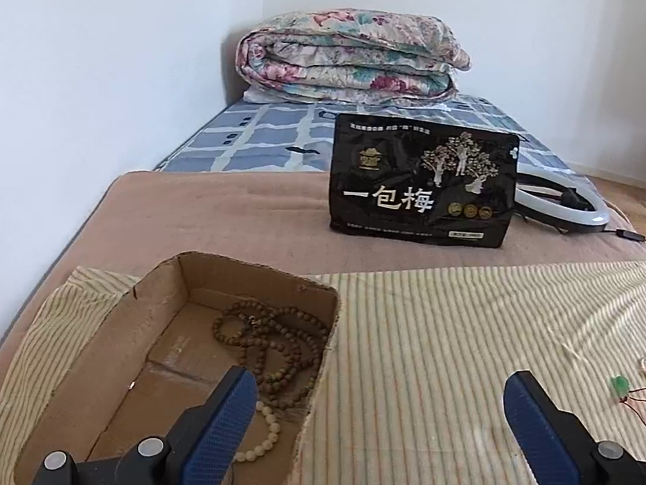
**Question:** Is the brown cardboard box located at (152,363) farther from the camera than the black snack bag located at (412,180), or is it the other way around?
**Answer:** The farther one is the black snack bag.

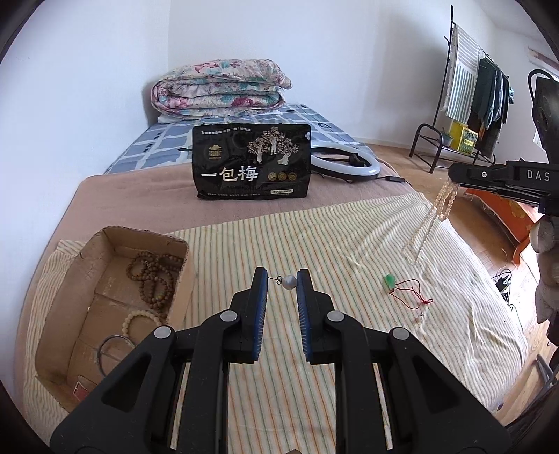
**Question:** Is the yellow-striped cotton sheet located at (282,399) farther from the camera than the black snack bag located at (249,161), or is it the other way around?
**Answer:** The farther one is the black snack bag.

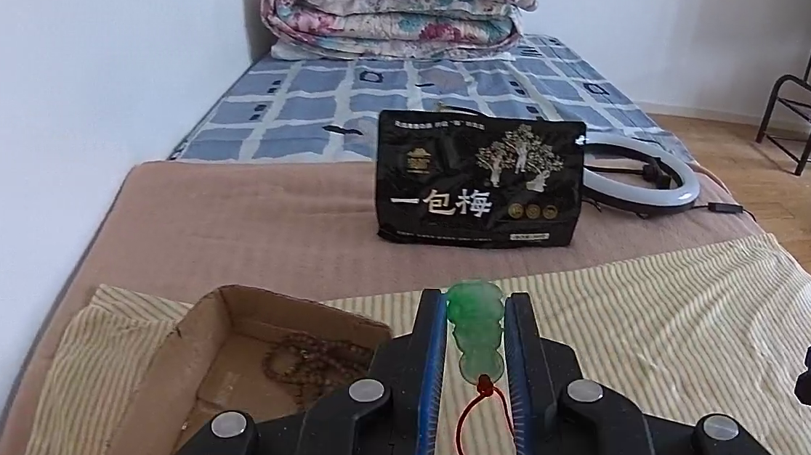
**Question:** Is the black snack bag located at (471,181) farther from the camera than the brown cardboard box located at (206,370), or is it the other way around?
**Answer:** The farther one is the black snack bag.

